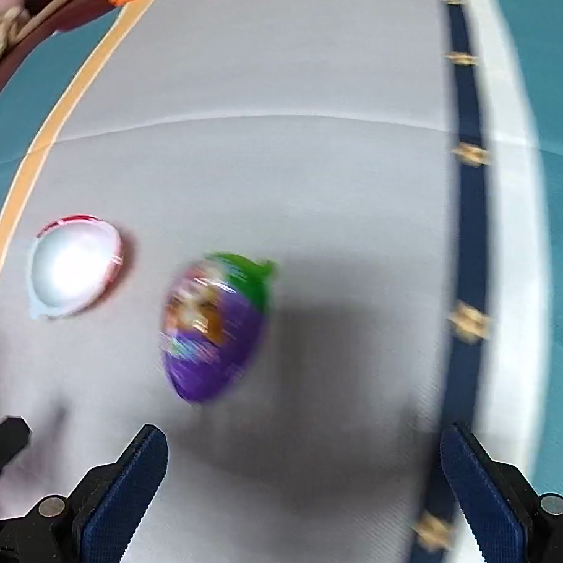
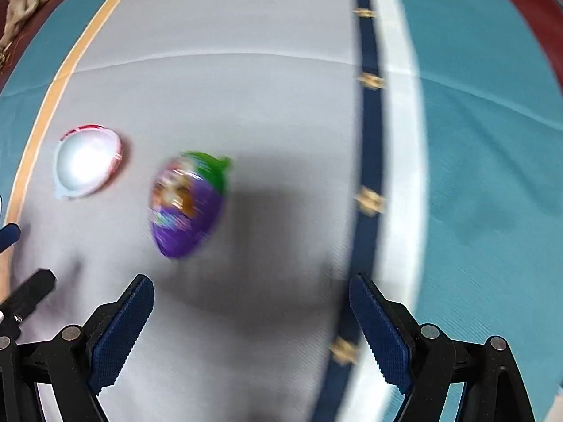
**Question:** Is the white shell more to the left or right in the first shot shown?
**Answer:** Left.

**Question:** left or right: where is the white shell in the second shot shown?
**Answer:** Left.

